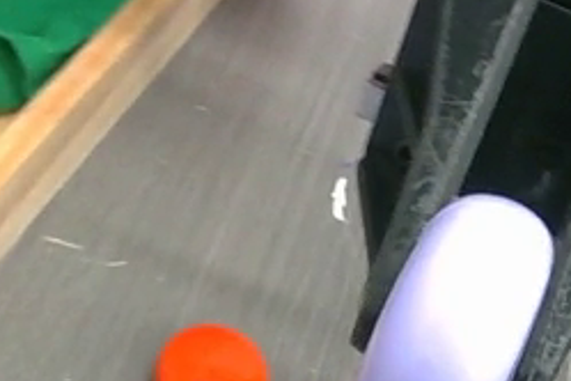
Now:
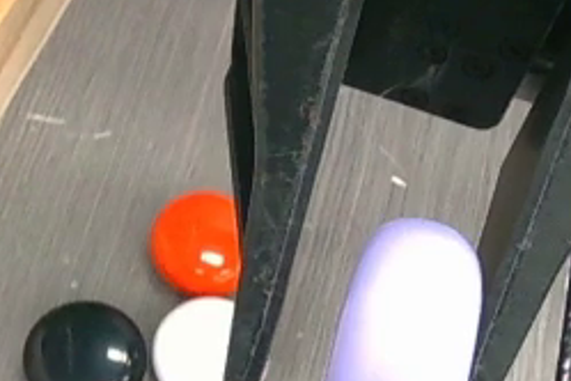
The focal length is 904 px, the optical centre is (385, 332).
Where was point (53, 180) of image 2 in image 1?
[63, 300]
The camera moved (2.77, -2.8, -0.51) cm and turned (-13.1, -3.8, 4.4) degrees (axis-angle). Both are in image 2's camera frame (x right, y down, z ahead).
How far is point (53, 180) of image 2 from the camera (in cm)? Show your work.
Match in image 1: (63, 300)
Lens distortion: small
Corrected for the turn = (63, 300) rotated by (13.1, 3.8, -4.4) degrees = (111, 114)
Disparity in y = 114 − 180 = -66 px
Pixels from centre = 114 − 332 = -218 px
Depth = (focal length × move down − pixels from centre × move ahead) / disparity = (904 × (-2.8) − (-218) × (-0.51)) / (-66) = (-2531.2 − 111.18) / (-66) = -2642.38 / (-66) = 40.0 cm
